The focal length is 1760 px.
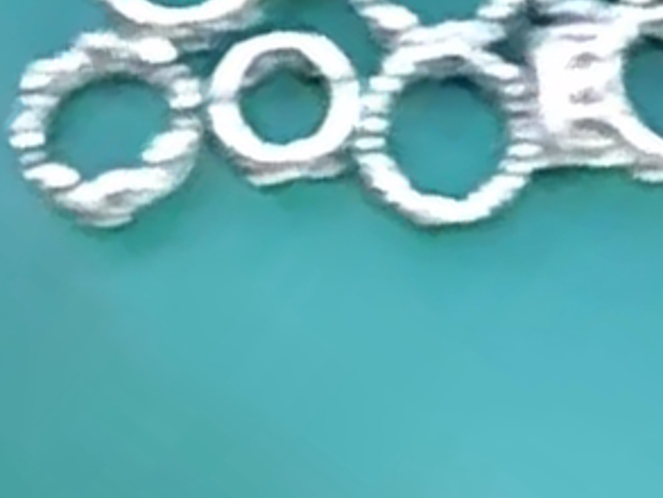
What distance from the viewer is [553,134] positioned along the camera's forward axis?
0.270m

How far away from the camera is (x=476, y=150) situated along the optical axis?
28.8cm

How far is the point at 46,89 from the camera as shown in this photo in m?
0.282

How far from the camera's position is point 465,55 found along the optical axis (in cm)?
28.2

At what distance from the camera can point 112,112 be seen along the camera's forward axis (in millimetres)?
293

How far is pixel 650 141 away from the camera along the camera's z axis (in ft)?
0.888

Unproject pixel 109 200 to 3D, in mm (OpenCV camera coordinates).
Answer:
(-34, -7, 276)

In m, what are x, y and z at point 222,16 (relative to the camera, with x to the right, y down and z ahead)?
(-0.017, -0.037, 0.285)

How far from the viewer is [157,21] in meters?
0.284

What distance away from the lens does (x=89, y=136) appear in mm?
294

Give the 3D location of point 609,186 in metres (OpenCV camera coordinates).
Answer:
(0.045, -0.010, 0.283)

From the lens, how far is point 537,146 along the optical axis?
0.272 m

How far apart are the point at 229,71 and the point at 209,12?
10mm
